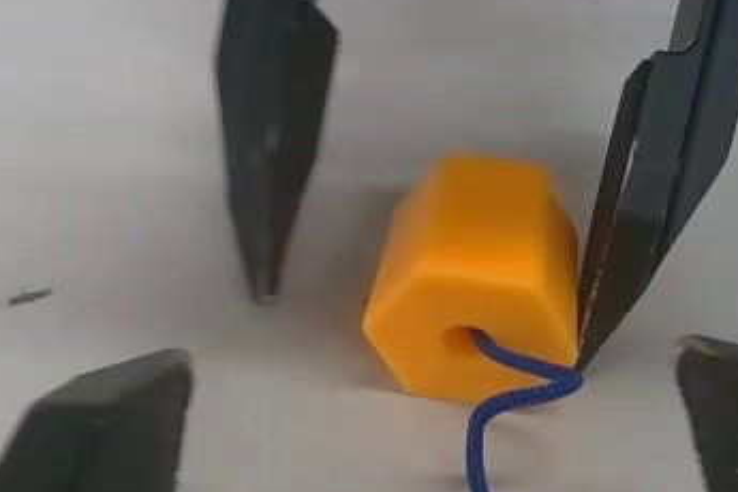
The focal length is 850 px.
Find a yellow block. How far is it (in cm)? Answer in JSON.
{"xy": [480, 253], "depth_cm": 12.4}
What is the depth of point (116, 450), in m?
0.073
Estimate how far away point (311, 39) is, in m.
0.143
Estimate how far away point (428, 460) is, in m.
0.134
